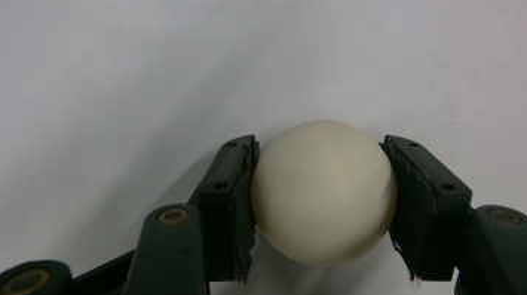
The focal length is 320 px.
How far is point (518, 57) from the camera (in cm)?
12.4
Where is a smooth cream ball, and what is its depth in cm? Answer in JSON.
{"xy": [322, 177], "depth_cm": 7.0}
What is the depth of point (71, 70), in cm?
11.2
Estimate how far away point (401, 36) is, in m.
0.12
